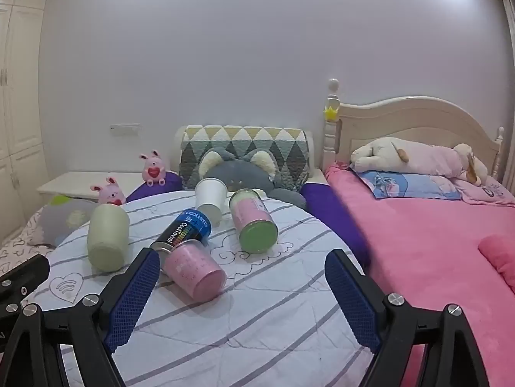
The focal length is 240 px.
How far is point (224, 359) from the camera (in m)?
0.203
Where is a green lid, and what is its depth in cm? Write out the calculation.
Pixel: (258, 234)
Edges: (239, 240), (277, 233)
Apparent span = sqrt((277 - 239)^2 + (240 - 233)^2) = 39 px
Real span: about 6.4 cm
Distance = focal length * real span / apparent span = 240 * 6.4 / 39 = 39.4 cm
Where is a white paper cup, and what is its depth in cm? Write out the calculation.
Pixel: (211, 191)
Edges: (196, 198), (224, 204)
Apparent span = sqrt((224 - 196)^2 + (204 - 198)^2) = 29 px
Real span: about 6.0 cm
Distance = focal length * real span / apparent span = 240 * 6.0 / 29 = 49.7 cm
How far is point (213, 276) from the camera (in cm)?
28.0
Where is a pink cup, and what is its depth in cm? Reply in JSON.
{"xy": [190, 266], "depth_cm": 28.2}
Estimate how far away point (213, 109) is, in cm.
129.2
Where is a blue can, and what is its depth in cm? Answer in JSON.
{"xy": [192, 224], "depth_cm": 36.5}
